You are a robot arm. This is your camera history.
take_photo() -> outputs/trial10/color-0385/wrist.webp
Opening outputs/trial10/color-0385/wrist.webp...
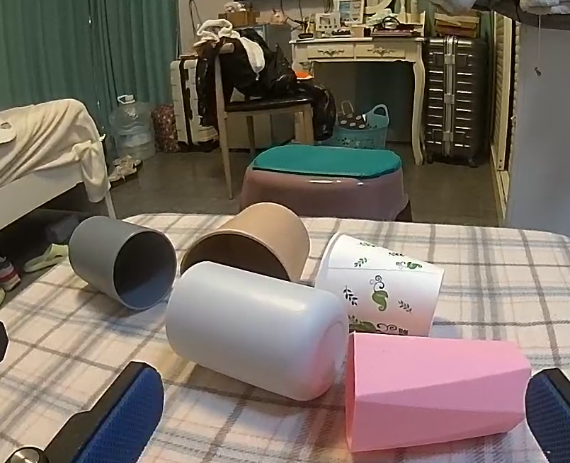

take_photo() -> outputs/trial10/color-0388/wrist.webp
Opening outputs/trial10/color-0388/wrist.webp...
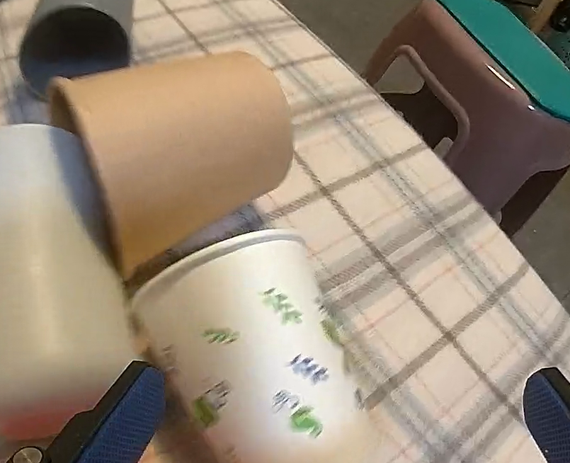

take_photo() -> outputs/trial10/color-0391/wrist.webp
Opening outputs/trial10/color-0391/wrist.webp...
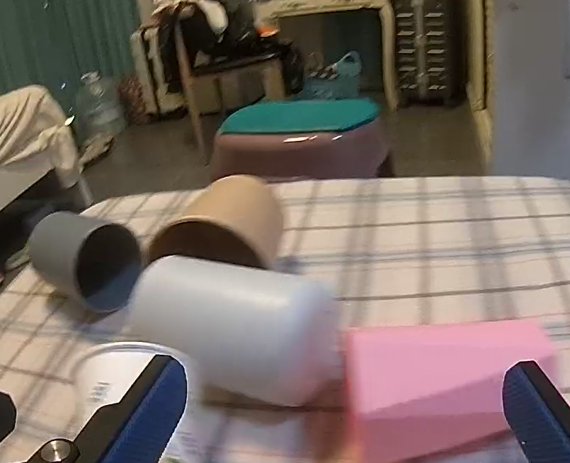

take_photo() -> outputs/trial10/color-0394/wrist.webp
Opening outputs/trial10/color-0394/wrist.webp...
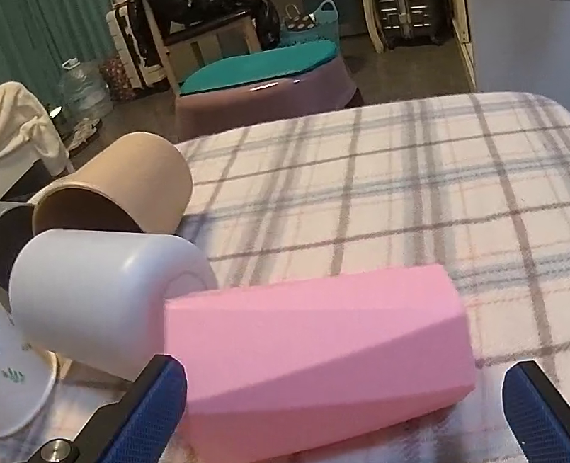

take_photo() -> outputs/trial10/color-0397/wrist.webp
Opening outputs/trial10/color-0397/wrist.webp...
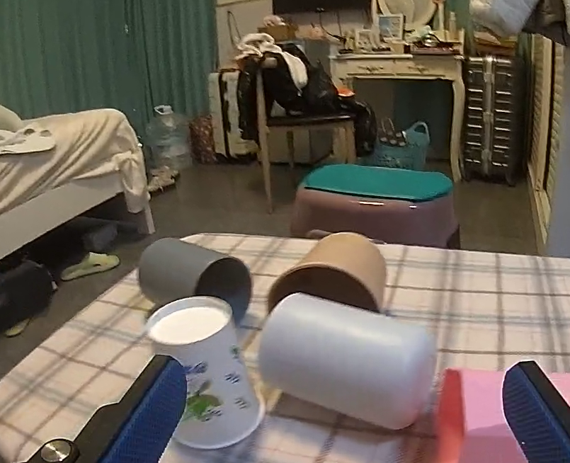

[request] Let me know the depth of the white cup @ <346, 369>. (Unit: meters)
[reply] approximately 0.247 metres
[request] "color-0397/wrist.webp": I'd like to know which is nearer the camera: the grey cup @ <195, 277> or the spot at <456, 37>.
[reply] the grey cup @ <195, 277>
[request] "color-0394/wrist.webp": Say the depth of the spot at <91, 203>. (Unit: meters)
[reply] approximately 0.233 metres
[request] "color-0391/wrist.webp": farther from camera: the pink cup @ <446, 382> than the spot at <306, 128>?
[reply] no
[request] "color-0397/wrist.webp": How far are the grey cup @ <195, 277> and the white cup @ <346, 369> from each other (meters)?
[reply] approximately 0.161 metres
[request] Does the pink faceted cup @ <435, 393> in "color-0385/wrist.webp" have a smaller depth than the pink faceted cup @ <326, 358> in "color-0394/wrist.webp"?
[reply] no
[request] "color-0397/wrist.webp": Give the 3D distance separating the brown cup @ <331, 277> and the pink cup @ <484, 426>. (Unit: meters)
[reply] approximately 0.157 metres
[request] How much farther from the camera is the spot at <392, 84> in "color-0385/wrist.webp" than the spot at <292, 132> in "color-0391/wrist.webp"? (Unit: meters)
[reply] 1.666 metres
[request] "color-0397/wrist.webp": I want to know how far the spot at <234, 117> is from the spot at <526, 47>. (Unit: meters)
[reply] approximately 1.903 metres
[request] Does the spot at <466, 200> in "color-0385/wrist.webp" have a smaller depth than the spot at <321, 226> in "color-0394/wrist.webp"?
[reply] no
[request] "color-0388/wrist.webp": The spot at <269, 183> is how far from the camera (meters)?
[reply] approximately 0.198 metres
